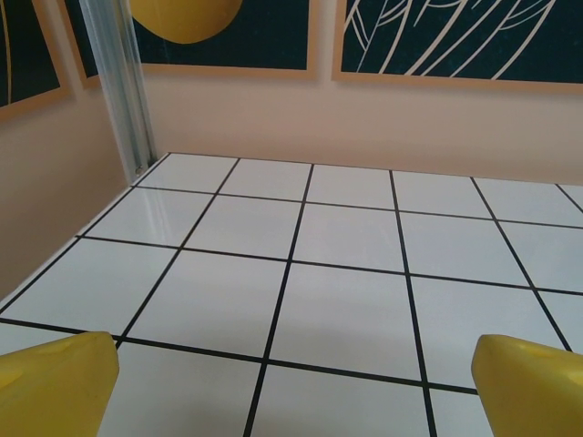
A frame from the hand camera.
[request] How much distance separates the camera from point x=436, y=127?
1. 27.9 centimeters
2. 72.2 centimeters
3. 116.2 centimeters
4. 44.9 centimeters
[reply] 4
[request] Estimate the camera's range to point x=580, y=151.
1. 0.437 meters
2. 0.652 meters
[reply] 1
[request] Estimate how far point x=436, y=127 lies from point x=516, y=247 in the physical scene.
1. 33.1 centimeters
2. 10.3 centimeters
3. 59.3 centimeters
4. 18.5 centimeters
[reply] 4
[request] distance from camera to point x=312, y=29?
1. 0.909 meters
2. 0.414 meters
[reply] 2
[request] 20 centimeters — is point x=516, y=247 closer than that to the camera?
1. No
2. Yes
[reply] 1
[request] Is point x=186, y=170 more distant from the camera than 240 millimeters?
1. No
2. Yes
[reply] 2
